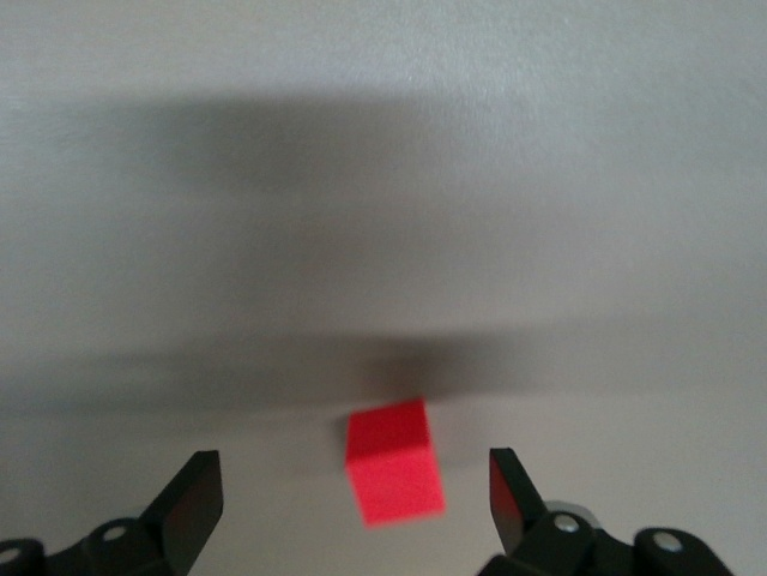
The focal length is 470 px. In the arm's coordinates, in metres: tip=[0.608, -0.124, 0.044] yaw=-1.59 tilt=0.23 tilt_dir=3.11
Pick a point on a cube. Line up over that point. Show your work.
Cube: pixel (396, 462)
Going straight down, the gripper lands at: (361, 389)
Gap right in the image ≈ 0.015 m
Gap up in the image ≈ -0.016 m
Image right, in the arm's axes = (cos(yaw), sin(yaw)) = (cos(-1.59), sin(-1.59)) = (-0.019, -1.000)
Image up, in the arm's axes = (-sin(yaw), cos(yaw)) = (1.000, -0.019)
Move = gap right · image right + gap up · image up = 0.015 · (-0.019, -1.000) + (-0.016) · (1.000, -0.019) = (-0.016, -0.015) m
Target = tip + move = (0.608, -0.124) + (-0.016, -0.015) = (0.592, -0.139) m
Distance to move = √((-0.016)² + (-0.015)²) = 0.022 m
Lined up already (within 0.02 m)? 0.022 ≥ 0.02, so no
